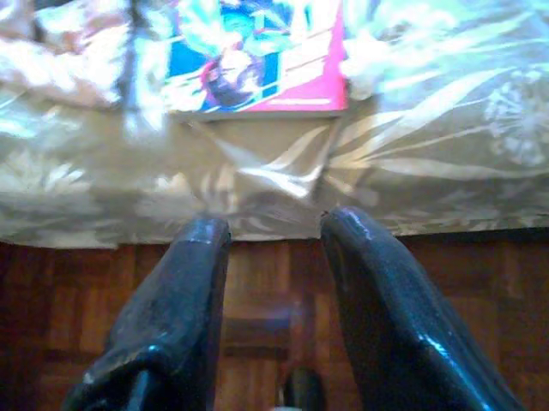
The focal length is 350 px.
the colourful booklet at 257,55 depth (from camera): 0.313 metres
deeper object, pixel 123,160 vs pixel 24,345: pixel 24,345
pixel 201,104 camera depth: 0.316 metres
camera depth of pixel 219,239: 0.080 metres
3D distance between the colourful booklet at 257,55 and pixel 374,249: 0.284 metres
straight-line distance pixel 201,104 to pixel 268,94: 0.063 metres
pixel 374,249 or pixel 404,103 in front: pixel 374,249
